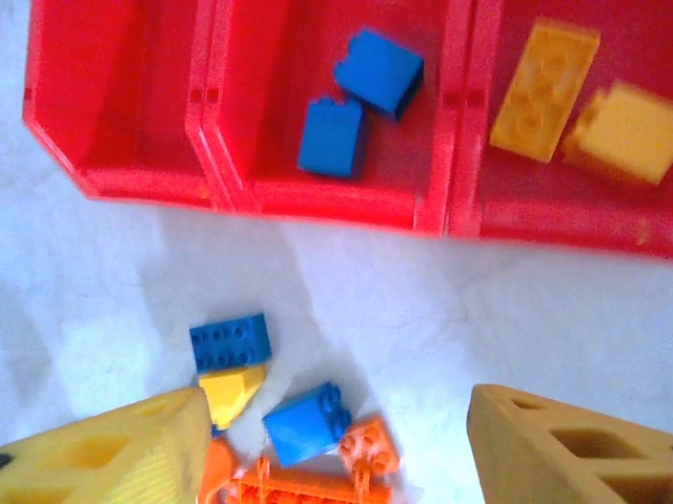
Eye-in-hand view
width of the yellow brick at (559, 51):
32 mm
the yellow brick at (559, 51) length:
65 mm
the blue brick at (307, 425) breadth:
48 mm
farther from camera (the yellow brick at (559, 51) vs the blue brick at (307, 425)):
The blue brick
